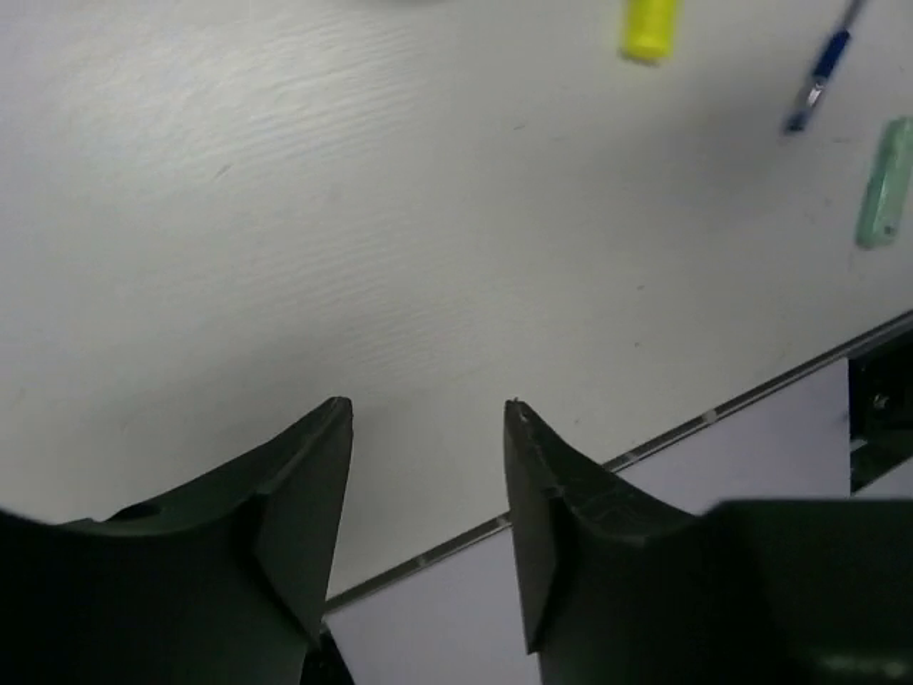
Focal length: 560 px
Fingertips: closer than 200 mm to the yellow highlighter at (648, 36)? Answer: no
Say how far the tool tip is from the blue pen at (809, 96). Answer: approx. 347 mm
